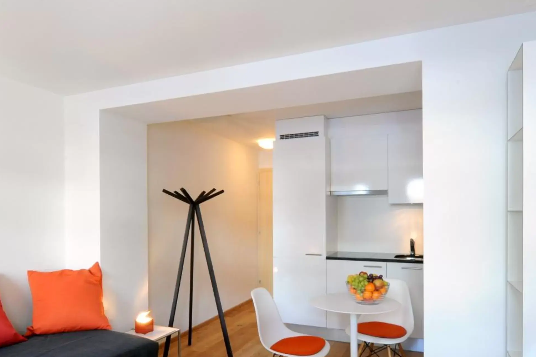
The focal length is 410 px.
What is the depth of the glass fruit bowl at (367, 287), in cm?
289.5
